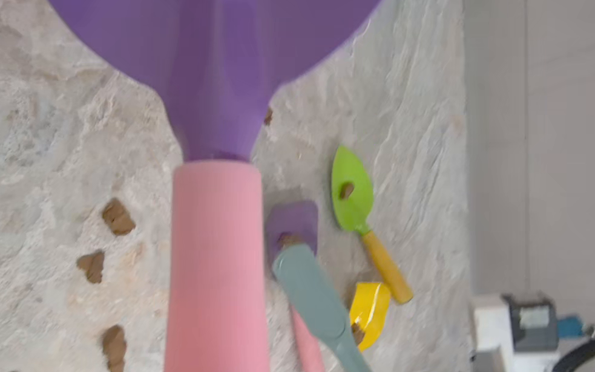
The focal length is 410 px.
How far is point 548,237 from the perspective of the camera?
0.70 metres

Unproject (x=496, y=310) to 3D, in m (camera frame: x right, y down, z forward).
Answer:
(0.136, 0.084, 0.304)

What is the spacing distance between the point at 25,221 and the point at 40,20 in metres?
0.16

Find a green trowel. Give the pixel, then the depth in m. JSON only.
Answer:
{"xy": [358, 213], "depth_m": 0.551}

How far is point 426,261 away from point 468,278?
115mm

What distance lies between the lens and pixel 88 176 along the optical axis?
0.34m

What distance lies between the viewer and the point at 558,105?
0.70 m

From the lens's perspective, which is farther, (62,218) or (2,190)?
(62,218)

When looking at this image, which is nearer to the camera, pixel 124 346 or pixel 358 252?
pixel 124 346

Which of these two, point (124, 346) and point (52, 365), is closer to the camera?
point (52, 365)

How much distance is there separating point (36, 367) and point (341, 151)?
0.40 metres

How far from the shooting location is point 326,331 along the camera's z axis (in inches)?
13.58

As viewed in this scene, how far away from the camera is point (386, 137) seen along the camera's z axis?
606mm

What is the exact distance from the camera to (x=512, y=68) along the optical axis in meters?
0.74

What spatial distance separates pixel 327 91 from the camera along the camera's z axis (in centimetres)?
54.0

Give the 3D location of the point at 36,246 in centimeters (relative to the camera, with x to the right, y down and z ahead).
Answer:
(-22.0, 4.6, 30.7)

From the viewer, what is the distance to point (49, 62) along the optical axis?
332mm

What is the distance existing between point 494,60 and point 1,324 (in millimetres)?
774
